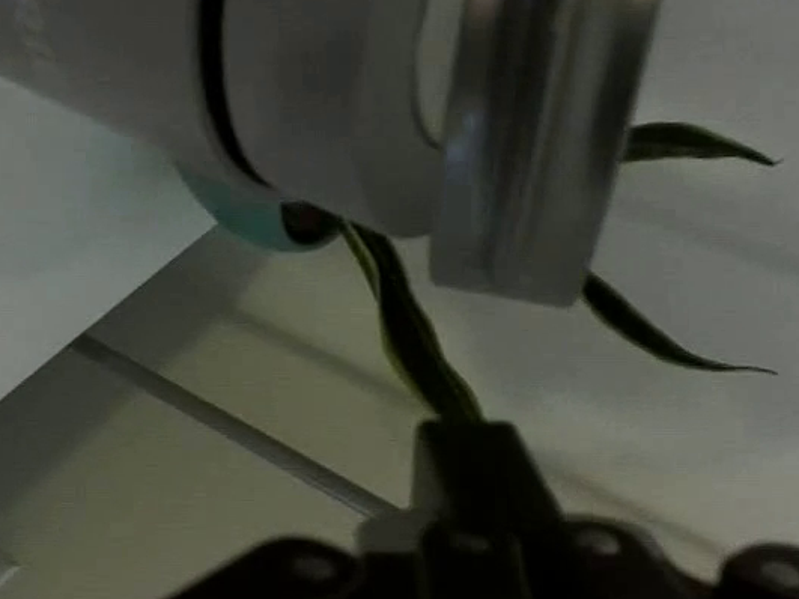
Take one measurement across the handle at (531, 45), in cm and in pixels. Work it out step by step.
True span ≈ 2.6 cm
Endpoints: (461, 31), (641, 69)
Apparent span = √((641 - 461)² + (69 - 31)²) = 184 px
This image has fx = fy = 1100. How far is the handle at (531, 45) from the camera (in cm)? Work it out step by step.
Depth = focal length · true span / apparent span = 1100 · 2.6 / 184 = 15.5 cm
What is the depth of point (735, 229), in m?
0.90
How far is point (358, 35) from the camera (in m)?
0.18
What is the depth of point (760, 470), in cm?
104.4
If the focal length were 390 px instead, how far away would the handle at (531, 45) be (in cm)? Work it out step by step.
Depth = focal length · true span / apparent span = 390 · 2.6 / 184 = 5.5 cm
